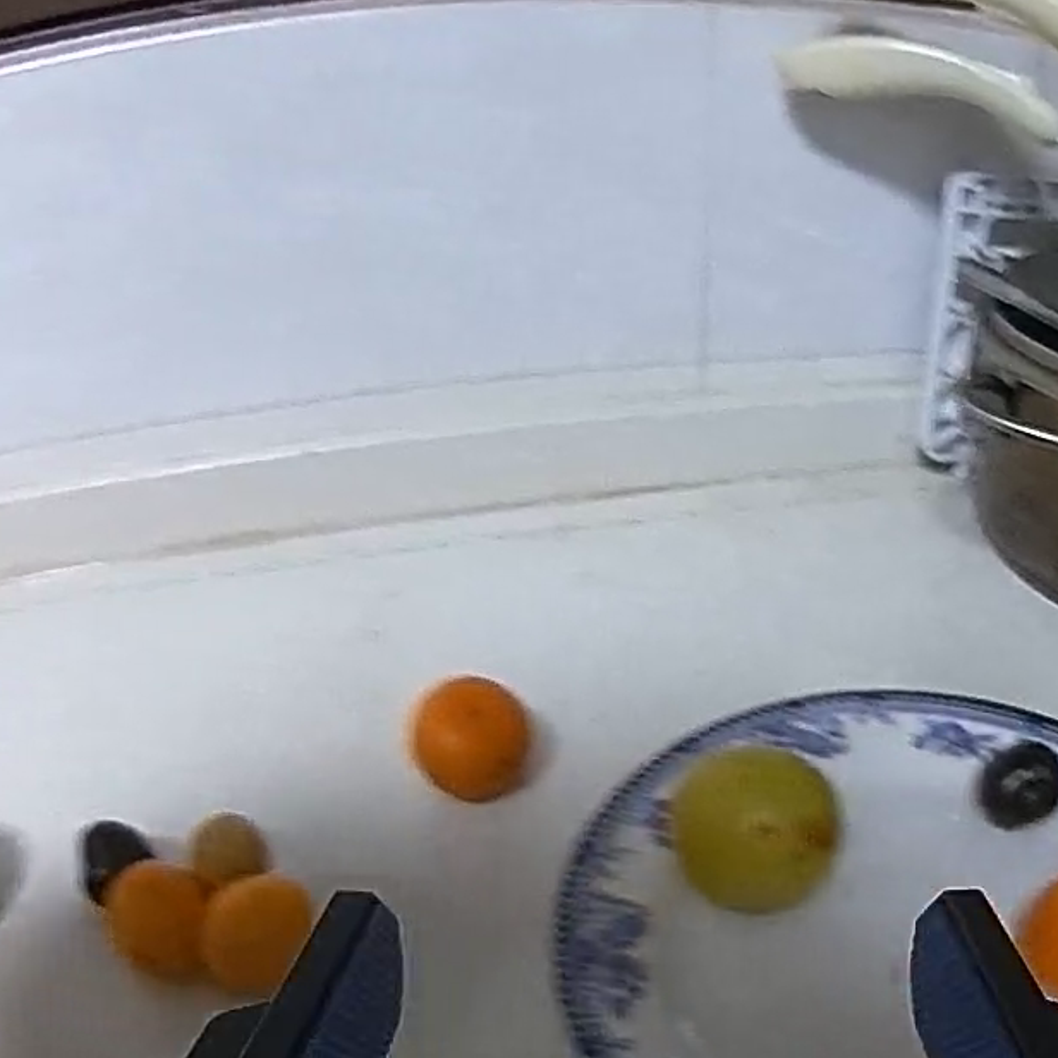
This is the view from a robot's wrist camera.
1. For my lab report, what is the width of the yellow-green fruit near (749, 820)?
1.8 inches
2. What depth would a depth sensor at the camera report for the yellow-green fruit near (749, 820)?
11.0 inches
